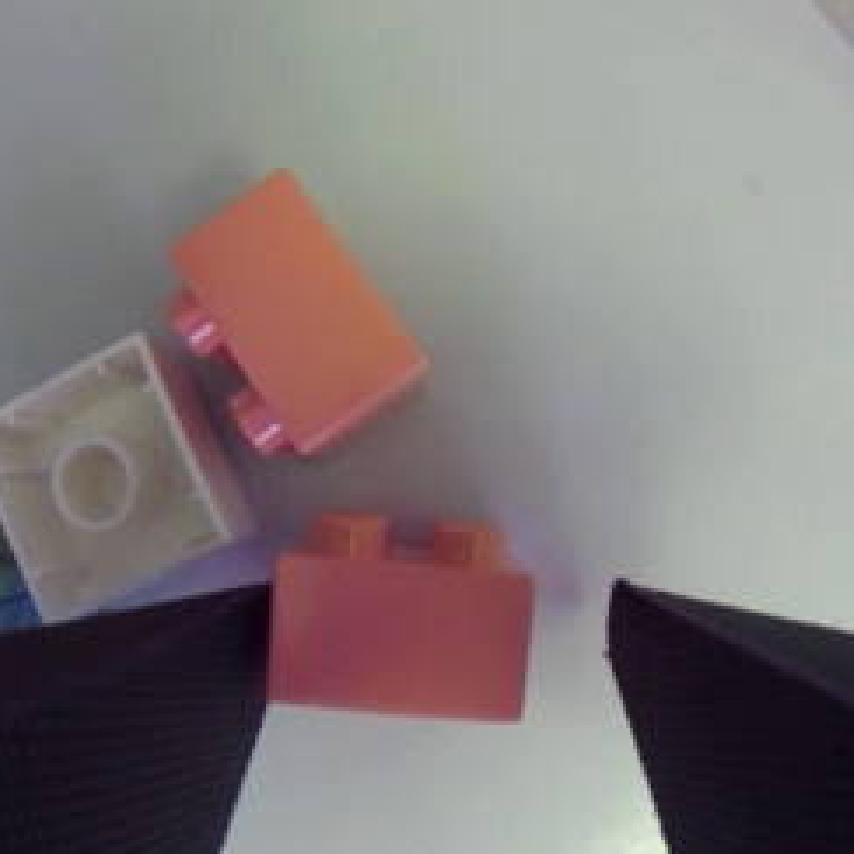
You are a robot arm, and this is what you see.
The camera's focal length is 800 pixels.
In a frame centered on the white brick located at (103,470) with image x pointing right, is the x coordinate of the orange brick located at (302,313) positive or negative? positive
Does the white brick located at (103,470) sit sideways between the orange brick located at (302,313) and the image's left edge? yes
